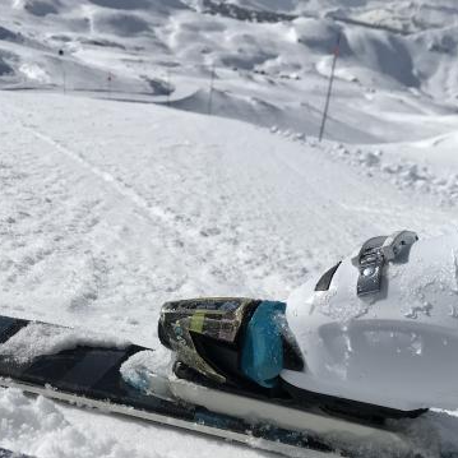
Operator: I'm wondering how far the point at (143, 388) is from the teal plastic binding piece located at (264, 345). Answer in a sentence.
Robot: As the crow flies, the teal plastic binding piece located at (264, 345) to the point at (143, 388) is 5.5 inches.
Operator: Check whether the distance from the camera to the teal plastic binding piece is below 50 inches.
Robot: Yes.
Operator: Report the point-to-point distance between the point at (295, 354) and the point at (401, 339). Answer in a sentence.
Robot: Measured point to point, the point at (295, 354) and the point at (401, 339) are 4.1 inches apart.
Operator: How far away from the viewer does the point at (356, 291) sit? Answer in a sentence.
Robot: From the lens, the point at (356, 291) is about 29.5 inches away.
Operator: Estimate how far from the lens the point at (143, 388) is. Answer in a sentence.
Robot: Along the camera's viewing axis, the point at (143, 388) is 33.1 inches out.
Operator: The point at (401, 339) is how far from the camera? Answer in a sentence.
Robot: The point at (401, 339) sits 28.7 inches from the camera.
